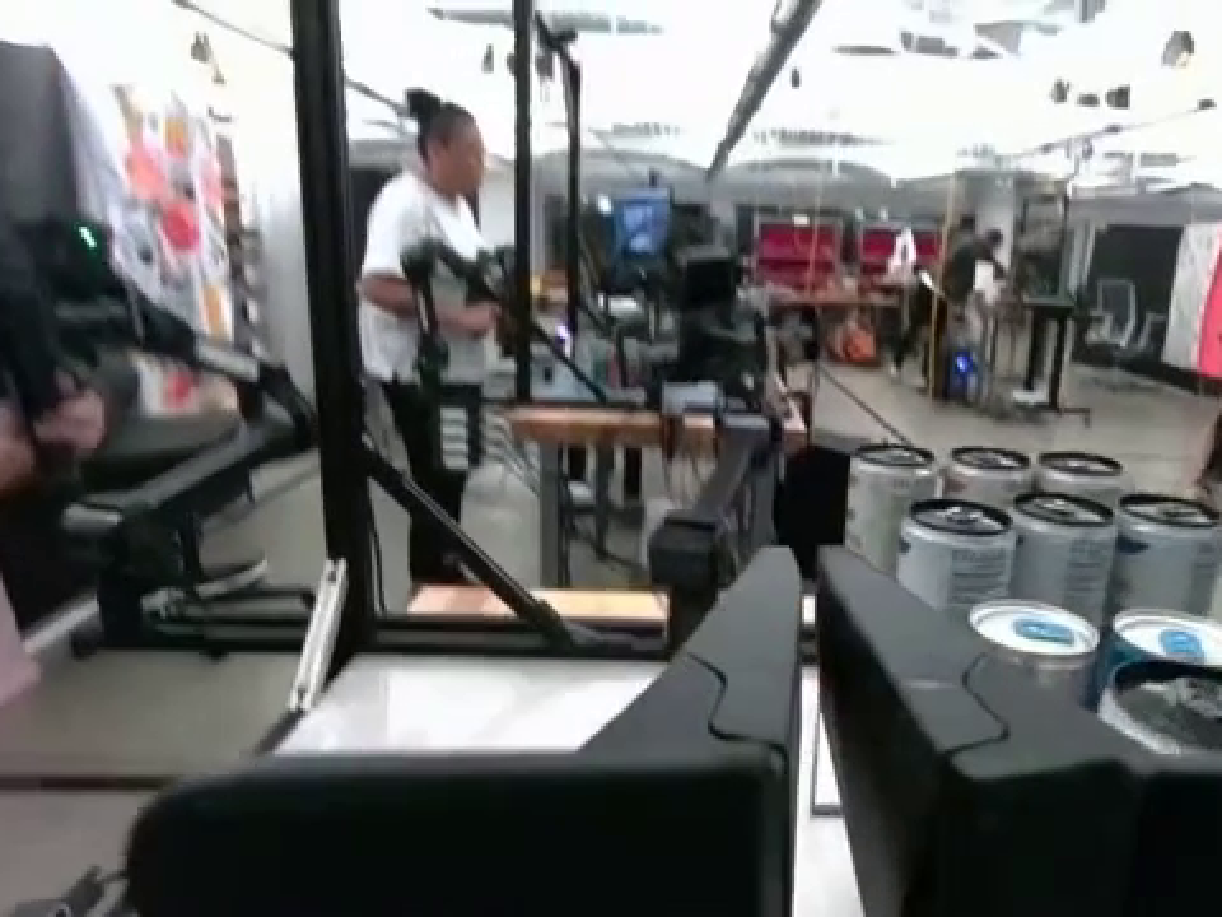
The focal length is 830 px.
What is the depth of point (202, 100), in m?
3.20
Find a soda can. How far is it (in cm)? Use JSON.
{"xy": [1042, 638], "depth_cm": 33.8}
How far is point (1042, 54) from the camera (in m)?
4.77
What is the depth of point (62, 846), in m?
1.63
